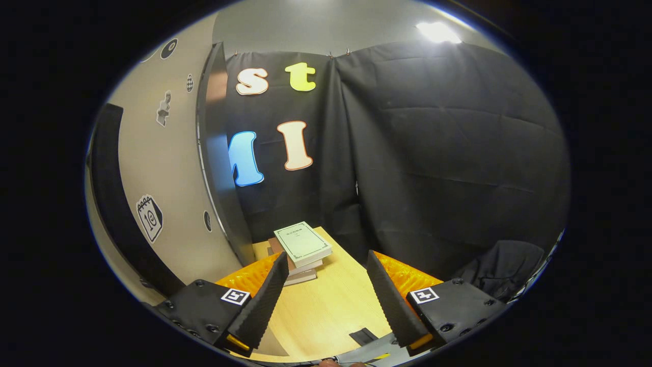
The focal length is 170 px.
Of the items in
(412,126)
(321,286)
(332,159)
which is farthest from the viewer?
(332,159)

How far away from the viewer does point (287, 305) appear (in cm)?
39.5

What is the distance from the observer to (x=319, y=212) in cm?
102.2

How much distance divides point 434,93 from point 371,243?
103.0 centimetres

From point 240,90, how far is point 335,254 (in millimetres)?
1023

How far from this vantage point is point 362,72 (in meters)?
0.76

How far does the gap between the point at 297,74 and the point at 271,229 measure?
43.76 inches

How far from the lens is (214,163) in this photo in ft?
1.06

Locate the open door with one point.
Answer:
[168,204]

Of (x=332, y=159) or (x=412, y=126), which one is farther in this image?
(x=332, y=159)

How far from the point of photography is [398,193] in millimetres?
770

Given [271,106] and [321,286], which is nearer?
[321,286]

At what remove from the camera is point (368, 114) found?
81.2 centimetres

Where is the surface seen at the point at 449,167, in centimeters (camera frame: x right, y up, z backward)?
(55.7, 10.3, -58.3)

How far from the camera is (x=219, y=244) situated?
0.872ft

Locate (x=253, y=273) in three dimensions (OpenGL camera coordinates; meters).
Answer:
(-0.054, -0.073, -0.096)

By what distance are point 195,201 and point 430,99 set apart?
0.96 metres

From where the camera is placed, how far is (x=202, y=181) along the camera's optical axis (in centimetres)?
26.8
